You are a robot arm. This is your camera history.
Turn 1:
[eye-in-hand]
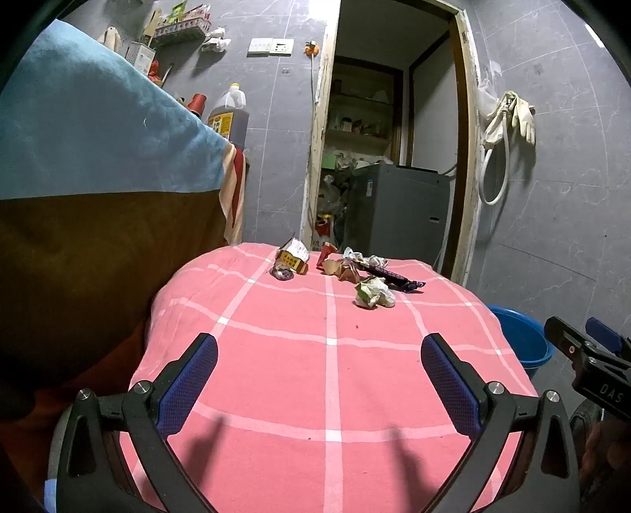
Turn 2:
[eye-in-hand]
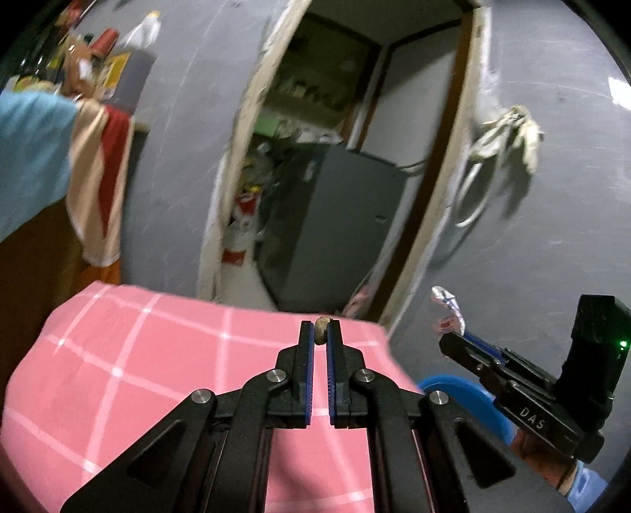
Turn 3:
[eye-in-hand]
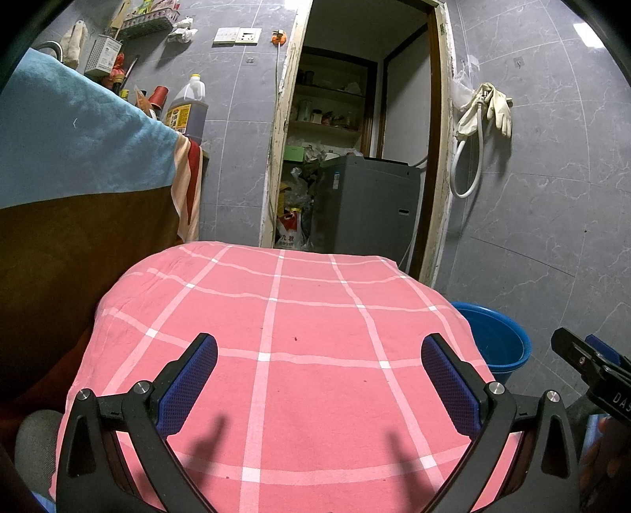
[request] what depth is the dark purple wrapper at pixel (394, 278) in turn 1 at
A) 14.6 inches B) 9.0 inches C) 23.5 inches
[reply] A)
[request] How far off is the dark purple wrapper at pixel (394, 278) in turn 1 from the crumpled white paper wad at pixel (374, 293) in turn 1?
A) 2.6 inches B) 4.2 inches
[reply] B)
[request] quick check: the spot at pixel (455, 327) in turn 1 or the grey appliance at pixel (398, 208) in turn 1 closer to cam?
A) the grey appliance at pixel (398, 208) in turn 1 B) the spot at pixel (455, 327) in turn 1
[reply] B)
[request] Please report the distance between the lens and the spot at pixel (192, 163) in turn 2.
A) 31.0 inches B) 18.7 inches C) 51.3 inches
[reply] B)
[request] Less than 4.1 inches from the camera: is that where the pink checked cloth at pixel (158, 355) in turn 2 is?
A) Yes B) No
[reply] B)
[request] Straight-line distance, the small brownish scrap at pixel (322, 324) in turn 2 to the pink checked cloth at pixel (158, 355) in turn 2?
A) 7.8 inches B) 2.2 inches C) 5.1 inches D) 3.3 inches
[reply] A)
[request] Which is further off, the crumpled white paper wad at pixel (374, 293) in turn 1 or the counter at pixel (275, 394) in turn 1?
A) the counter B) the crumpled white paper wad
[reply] B)
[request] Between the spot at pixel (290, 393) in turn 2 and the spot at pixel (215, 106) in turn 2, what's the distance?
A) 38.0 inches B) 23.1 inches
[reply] B)
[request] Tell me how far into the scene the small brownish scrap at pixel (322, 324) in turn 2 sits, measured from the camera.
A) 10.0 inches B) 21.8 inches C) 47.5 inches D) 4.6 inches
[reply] D)
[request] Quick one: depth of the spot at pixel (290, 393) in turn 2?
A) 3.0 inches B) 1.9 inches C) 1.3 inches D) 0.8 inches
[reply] A)
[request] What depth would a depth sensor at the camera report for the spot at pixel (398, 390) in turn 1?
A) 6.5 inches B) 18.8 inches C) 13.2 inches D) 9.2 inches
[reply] A)
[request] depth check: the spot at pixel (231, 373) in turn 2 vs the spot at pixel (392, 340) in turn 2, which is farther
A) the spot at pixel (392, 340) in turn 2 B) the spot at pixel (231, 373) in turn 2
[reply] A)
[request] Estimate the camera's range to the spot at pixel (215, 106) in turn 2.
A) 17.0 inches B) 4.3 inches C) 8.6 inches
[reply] A)
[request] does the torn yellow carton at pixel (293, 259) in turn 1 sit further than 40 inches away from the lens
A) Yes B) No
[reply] B)
